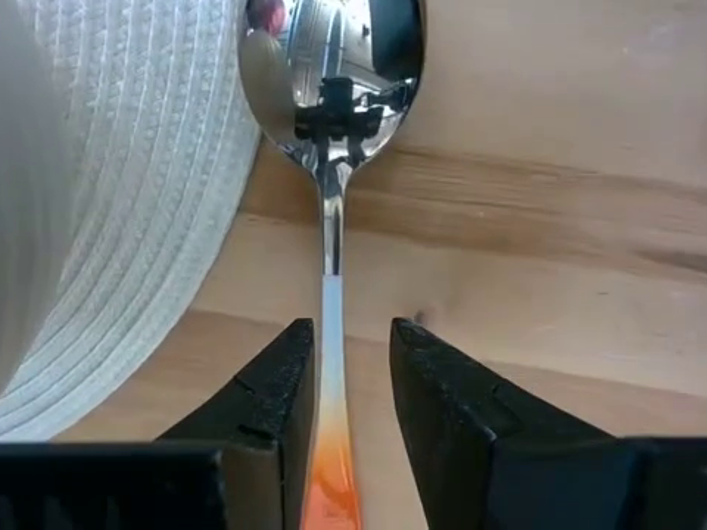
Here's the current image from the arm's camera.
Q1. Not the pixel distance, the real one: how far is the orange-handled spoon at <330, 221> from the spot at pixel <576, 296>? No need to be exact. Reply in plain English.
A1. The orange-handled spoon at <330, 221> and the spot at pixel <576, 296> sit about 0.07 meters from each other.

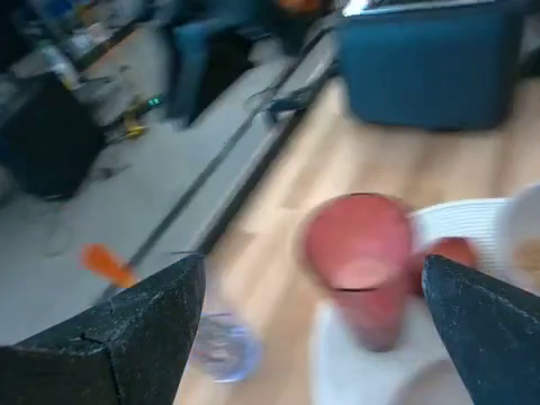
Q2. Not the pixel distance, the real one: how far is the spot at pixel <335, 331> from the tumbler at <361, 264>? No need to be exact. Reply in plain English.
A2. The spot at pixel <335, 331> and the tumbler at <361, 264> sit about 0.11 meters from each other.

